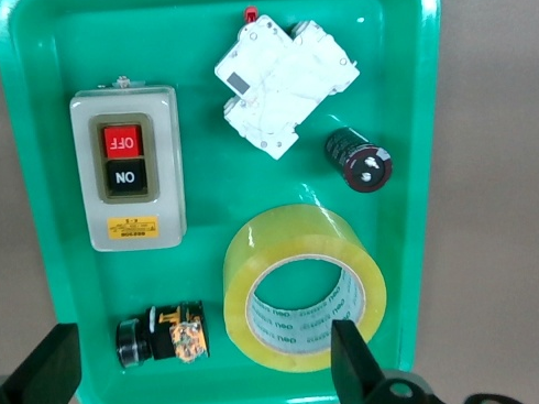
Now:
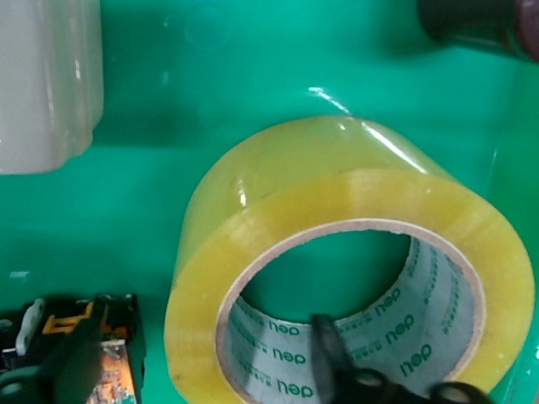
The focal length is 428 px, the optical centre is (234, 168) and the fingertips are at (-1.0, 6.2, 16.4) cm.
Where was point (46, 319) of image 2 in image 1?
[159, 315]
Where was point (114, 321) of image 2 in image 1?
[193, 314]
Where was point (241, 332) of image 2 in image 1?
[258, 314]
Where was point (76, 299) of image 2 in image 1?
[171, 305]
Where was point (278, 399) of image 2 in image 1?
[278, 343]
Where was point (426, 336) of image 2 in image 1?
[348, 307]
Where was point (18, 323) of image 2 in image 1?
[145, 318]
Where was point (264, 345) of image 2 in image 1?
[270, 320]
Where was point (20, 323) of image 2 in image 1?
[148, 318]
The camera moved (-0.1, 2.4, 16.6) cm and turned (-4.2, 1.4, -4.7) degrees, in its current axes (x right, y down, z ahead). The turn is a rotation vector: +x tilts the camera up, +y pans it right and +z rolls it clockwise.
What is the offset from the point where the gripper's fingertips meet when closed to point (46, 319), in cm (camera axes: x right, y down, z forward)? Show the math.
In image 1: (159, 315)
Lens distortion: small
Corrected for the turn = (159, 315) rotated by (4.2, -1.4, 4.7) degrees = (140, 274)
Disparity in x = 140 - 46 = 94 px
Pixels from centre = 140 - 234 = -94 px
Depth = (focal length * move right - pixels from centre * move ahead) / disparity = (428 * (-0.1) - (-94) * 16.6) / 94 = (-42.8 - (-1560.4)) / 94 = 1517.6 / 94 = 16.1 cm
Right of the camera = (x - centre x) * depth / focal length = (46 - 234) * 16.1 / 428 = -7.1 cm
Down from the camera = (y - centre y) * depth / focal length = (319 - 168) * 16.1 / 428 = 5.7 cm
Offset = (right, down, depth) - fingertips = (-7.1, 5.7, 16.1) - (-1.0, 6.2, 16.4) = (-6.1, -0.5, -0.3) cm
Would closing now pinch that exact spot? no
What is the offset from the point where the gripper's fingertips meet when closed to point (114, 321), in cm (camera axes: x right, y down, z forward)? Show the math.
In image 1: (193, 314)
Lens distortion: small
Corrected for the turn = (193, 314) rotated by (4.2, -1.4, 4.7) degrees = (173, 276)
Disparity in x = 173 - 114 = 59 px
Pixels from centre = 173 - 234 = -61 px
Depth = (focal length * move right - pixels from centre * move ahead) / disparity = (428 * (-0.1) - (-61) * 16.6) / 59 = (-42.8 - (-1012.6)) / 59 = 969.8 / 59 = 16.4 cm
Right of the camera = (x - centre x) * depth / focal length = (114 - 234) * 16.4 / 428 = -4.6 cm
Down from the camera = (y - centre y) * depth / focal length = (321 - 168) * 16.4 / 428 = 5.9 cm
Offset = (right, down, depth) - fingertips = (-4.6, 5.9, 16.4) - (-1.0, 6.2, 16.4) = (-3.6, -0.3, 0.0) cm
Would closing now pinch that exact spot? maybe
